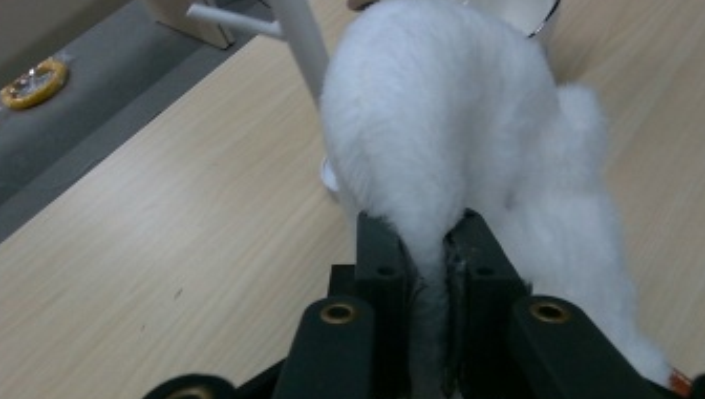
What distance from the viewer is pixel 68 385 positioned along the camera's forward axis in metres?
0.323

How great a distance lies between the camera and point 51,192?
61.63 inches

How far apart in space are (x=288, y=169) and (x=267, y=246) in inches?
3.00

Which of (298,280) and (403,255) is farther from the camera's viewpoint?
(298,280)

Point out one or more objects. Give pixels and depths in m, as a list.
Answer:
- plush (460, 133): 0.105 m

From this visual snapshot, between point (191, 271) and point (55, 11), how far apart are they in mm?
1397

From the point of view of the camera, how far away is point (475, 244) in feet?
0.282

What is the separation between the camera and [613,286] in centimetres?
13.5

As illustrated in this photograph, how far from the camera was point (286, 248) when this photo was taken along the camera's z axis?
0.341 m

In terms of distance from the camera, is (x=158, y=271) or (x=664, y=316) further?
(x=158, y=271)

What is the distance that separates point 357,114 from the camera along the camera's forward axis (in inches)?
3.79

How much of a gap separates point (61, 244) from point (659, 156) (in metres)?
0.484

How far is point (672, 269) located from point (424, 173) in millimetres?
242

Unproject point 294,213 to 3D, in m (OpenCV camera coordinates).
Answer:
(-0.045, 0.011, 0.360)

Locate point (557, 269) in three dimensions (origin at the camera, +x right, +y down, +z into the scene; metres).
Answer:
(0.056, 0.019, 0.121)

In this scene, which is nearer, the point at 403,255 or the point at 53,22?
the point at 403,255

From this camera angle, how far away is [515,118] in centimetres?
12.2

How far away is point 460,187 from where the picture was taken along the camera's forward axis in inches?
3.83
